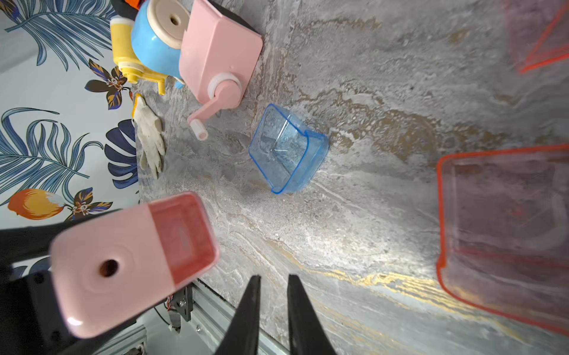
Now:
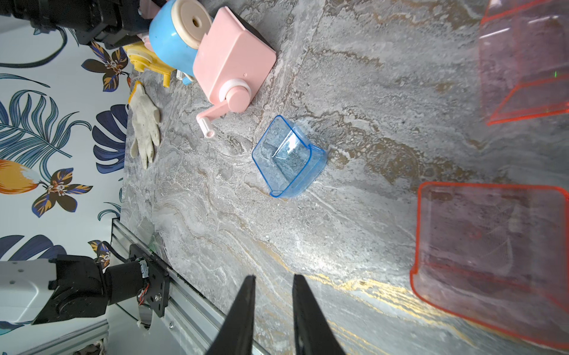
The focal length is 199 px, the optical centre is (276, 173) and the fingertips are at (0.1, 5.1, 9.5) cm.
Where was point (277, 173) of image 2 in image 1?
[278, 167]
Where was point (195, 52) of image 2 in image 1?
[179, 52]
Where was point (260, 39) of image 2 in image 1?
[242, 24]
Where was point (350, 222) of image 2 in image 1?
[362, 210]
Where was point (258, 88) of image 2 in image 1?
[249, 79]
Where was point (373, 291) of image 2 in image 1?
[396, 285]
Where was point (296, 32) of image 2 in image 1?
[280, 9]
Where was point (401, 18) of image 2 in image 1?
out of view
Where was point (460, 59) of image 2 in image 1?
out of view
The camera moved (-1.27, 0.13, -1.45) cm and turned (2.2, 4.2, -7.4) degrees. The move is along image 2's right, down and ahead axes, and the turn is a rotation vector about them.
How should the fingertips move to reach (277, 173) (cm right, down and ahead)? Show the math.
Match in image 1: (278, 167)
Lens distortion: small
Without the rotation = (278, 167) rotated by (-2.2, -4.2, 7.4) degrees = (264, 174)
Disparity in x = 264 - 277 = -13 px
Pixels from centre = 264 - 276 = -12 px
Depth = (focal length * move right - pixels from centre * move ahead) / disparity = (199 * (-1.27) - (-12) * (-1.45)) / (-13) = (-252.73 - 17.4) / (-13) = -270.13 / (-13) = 20.8 cm
Right of the camera = (x - centre x) * depth / focal length = (277 - 276) * 20.8 / 199 = 0.1 cm
Down from the camera = (y - centre y) * depth / focal length = (173 - 173) * 20.8 / 199 = 0.0 cm
From the fingertips = (right, down, depth) - fingertips = (0.1, 0.0, 20.8) - (0.1, 5.1, 9.5) = (0.0, -5.1, 11.3) cm
Is that point where the fingertips would close? no
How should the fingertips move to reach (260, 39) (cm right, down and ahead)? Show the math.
Match in image 1: (242, 24)
Lens distortion: small, but non-square pixels can throw off triangulation
Depth by eye: about 19.9 cm
Right of the camera: about -1.5 cm
Down from the camera: about -12.5 cm
From the fingertips = (right, down, depth) - fingertips = (-1.5, -12.5, 19.9) - (0.1, 5.1, 9.5) = (-1.6, -17.6, 10.4) cm
Is that point where the fingertips would close? no
